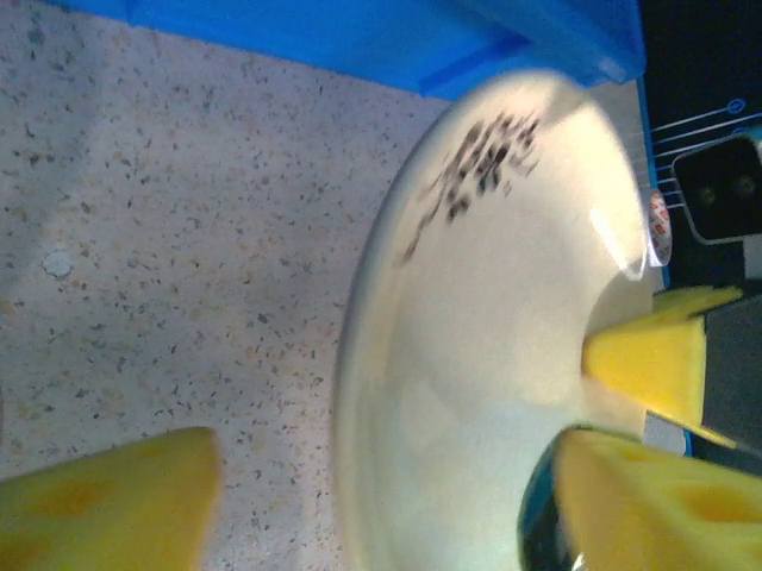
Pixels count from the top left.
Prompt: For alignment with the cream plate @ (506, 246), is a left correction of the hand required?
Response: no

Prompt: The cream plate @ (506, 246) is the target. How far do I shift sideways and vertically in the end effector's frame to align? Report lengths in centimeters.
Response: right 3.3 cm and up 2.4 cm

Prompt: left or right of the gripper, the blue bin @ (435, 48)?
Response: right

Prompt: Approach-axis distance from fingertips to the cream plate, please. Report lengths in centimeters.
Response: 5.2 cm

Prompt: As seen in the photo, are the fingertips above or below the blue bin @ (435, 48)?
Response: below

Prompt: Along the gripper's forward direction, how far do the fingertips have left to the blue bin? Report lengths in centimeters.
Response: 16.6 cm

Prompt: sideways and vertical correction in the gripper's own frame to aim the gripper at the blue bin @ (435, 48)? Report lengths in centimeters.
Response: right 2.0 cm and up 7.4 cm

